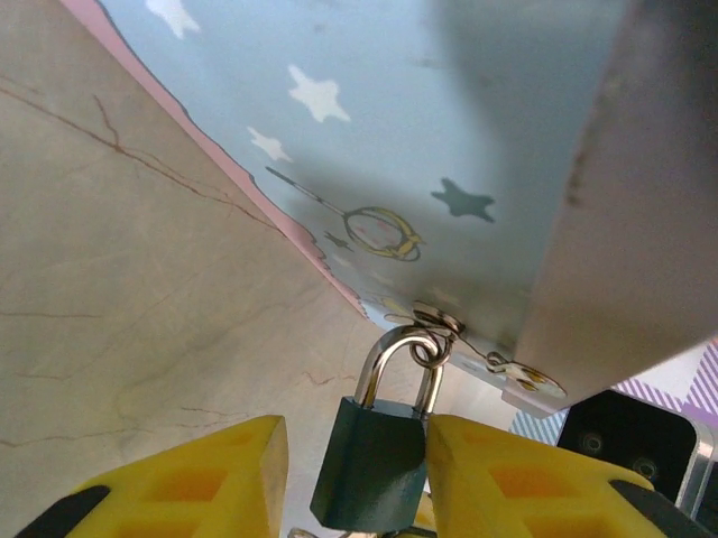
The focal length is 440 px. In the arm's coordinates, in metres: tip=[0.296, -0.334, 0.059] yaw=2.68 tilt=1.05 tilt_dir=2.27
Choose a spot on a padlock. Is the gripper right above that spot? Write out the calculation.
Padlock: pixel (373, 475)
Spot straight below the gripper: (356, 436)
Offset right in the image ≈ -0.005 m (measured parallel to the ground, though from here the point appears right of the landing spot)
Offset up in the image ≈ -0.001 m
Image right, in the arm's axes = (cos(yaw), sin(yaw)) = (cos(2.68), sin(2.68)) = (-0.895, 0.445)
Image up, in the arm's axes = (-sin(yaw), cos(yaw)) = (-0.445, -0.895)
Move = offset right × image right + offset up × image up = -0.005 × (-0.895, 0.445) + (-0.001) × (-0.445, -0.895) = (0.005, -0.001) m
Goal = tip + move = (0.296, -0.334) + (0.005, -0.001) = (0.301, -0.335) m
Distance to move = √(0.005² + (-0.001)²) = 0.005 m
Lined up (within 0.02 m)? 0.005 < 0.02, so yes
